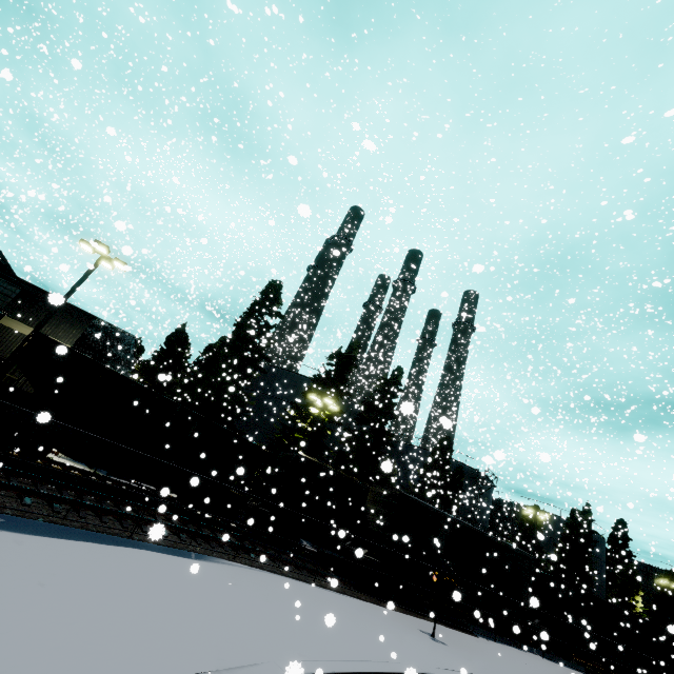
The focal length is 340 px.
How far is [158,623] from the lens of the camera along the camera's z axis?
5.61 m

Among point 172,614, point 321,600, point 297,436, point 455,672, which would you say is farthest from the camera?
point 297,436

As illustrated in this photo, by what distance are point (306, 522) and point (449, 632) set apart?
8.43m

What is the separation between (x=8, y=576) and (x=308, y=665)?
5.25 m

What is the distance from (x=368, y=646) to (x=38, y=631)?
7.99m

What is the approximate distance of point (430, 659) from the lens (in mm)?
10078

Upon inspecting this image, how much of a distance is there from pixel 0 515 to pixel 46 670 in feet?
24.0

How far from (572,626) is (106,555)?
2771cm

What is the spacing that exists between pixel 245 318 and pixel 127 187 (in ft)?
60.8

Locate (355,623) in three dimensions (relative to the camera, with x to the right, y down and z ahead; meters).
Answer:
(0.57, 8.93, 10.48)

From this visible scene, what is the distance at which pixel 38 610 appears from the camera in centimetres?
465

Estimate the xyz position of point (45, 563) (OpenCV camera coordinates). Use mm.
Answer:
(-5184, 4041, 6000)

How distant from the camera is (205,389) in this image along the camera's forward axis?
28.4 m

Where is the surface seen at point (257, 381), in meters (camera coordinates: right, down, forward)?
(-8.17, 4.60, 34.62)

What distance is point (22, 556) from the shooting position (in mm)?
5922

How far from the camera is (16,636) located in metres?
4.00

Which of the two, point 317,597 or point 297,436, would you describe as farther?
point 297,436

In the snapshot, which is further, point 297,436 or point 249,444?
point 297,436

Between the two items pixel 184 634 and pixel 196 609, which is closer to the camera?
pixel 184 634

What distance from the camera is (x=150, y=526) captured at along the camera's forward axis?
467 inches

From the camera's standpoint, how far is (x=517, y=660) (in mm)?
15055

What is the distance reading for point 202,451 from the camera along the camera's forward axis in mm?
16719

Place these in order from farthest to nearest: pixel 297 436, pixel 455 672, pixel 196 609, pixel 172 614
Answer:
1. pixel 297 436
2. pixel 455 672
3. pixel 196 609
4. pixel 172 614
